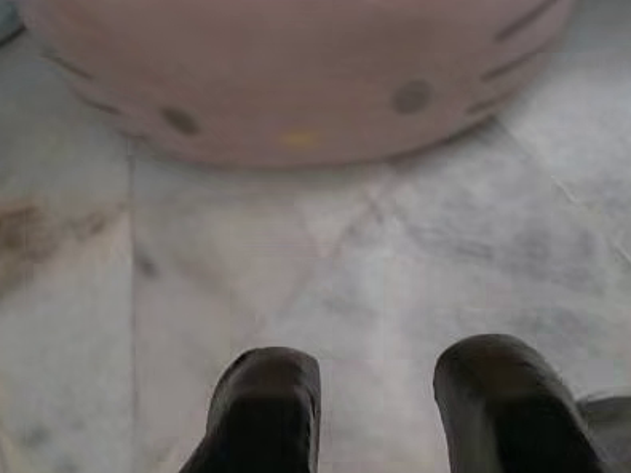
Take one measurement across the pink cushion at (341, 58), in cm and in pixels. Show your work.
Actual span: about 39.3 cm
Edges: (50, 58), (543, 58)
Span in the image = 543 - 50 = 493 px
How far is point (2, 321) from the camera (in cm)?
69.9
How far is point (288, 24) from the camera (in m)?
0.412
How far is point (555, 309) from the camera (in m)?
0.609
